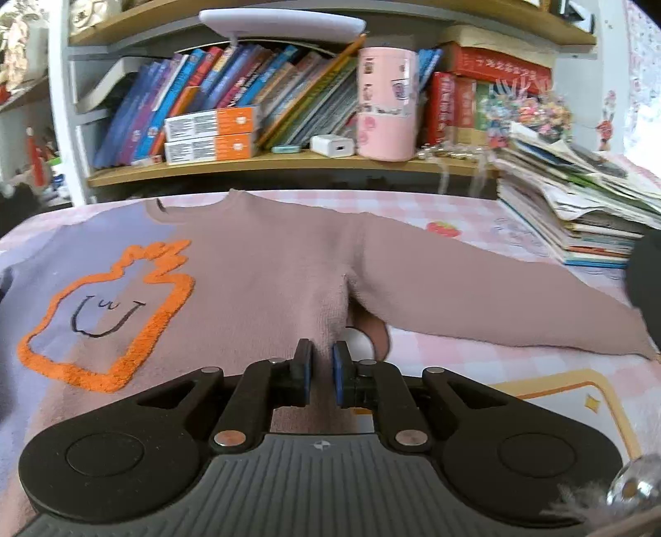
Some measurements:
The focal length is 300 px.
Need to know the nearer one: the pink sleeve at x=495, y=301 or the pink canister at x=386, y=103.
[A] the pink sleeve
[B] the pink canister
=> A
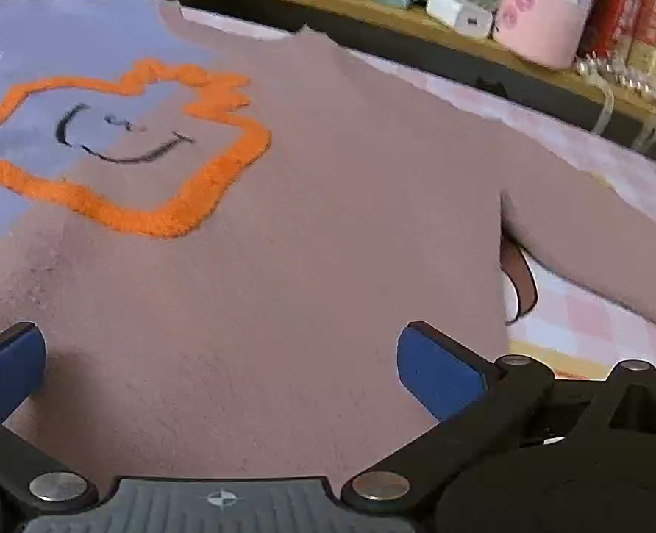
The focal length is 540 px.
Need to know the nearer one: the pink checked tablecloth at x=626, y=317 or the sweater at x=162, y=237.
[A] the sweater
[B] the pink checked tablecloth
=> A
